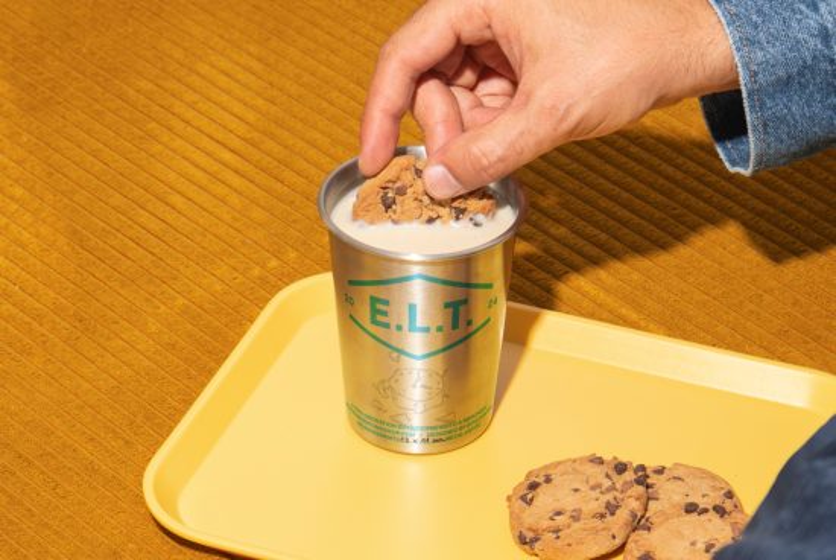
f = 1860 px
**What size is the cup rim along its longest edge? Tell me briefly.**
Roughly 0.088 metres.

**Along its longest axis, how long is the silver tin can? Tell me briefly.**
0.131 metres end to end.

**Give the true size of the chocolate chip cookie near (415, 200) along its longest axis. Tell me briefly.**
Estimated 0.059 metres.

